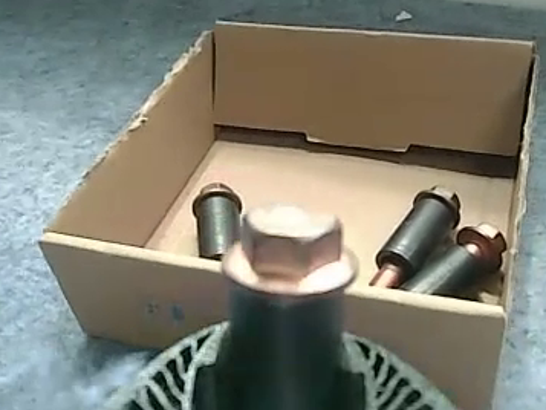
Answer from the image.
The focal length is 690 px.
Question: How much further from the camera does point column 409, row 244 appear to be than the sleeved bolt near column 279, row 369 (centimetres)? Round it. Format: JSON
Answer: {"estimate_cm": 15}

